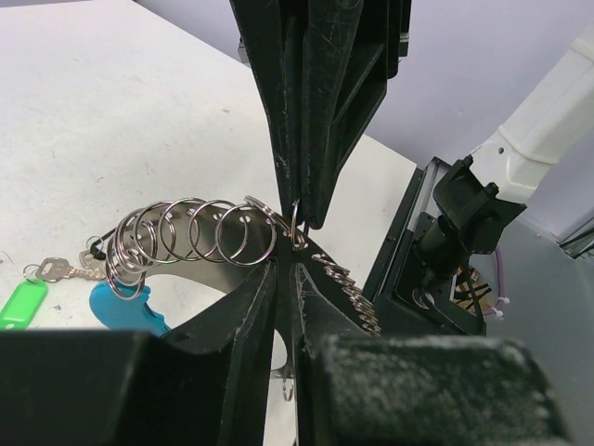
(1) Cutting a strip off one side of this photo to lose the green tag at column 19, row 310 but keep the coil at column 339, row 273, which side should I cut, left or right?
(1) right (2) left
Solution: 2
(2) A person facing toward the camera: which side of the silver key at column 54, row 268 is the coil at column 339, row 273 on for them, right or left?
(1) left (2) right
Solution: 1
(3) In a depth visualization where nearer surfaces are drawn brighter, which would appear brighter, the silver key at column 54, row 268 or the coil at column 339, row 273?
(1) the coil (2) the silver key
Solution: 1
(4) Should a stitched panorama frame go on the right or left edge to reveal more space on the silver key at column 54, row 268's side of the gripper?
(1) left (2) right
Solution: 1
